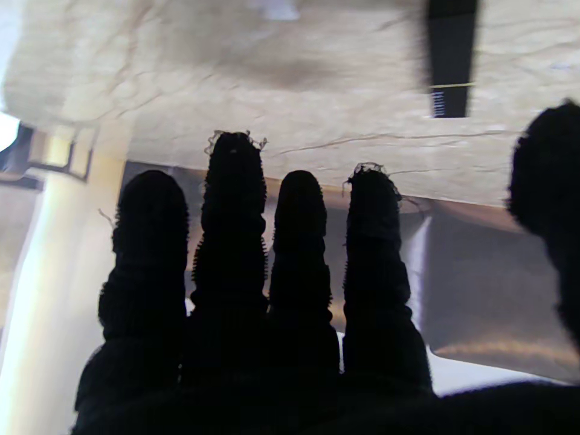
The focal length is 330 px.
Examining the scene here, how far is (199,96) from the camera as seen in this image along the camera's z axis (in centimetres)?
25.5

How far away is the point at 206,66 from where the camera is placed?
0.208 m

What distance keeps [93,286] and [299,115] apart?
1.848ft

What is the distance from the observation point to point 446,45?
14.8 cm

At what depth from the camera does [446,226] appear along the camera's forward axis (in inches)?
20.04

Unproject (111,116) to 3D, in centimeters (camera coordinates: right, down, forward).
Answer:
(-19.0, -10.8, 34.3)

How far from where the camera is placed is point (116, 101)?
0.299 m

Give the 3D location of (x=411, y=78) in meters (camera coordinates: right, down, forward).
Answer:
(0.067, -0.077, 0.184)

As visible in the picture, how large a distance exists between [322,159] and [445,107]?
0.168m

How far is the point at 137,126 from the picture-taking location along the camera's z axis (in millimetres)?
367

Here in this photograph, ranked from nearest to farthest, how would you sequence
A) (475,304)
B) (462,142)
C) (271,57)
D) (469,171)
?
(271,57), (462,142), (469,171), (475,304)

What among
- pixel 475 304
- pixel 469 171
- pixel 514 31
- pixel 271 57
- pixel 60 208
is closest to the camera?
pixel 514 31

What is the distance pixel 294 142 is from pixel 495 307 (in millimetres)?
369

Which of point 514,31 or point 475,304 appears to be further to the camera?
point 475,304

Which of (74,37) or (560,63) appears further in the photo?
(74,37)

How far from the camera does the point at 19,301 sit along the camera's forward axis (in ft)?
1.842

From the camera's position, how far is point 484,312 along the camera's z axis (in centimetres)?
46.3

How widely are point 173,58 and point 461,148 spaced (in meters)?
0.226

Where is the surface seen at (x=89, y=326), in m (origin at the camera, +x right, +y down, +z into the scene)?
(-0.379, 0.206, 0.608)

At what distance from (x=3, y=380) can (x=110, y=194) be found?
0.367 metres

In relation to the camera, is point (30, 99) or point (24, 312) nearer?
point (30, 99)

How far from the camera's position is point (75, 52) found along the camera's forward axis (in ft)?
0.711

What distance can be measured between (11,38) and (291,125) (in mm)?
205
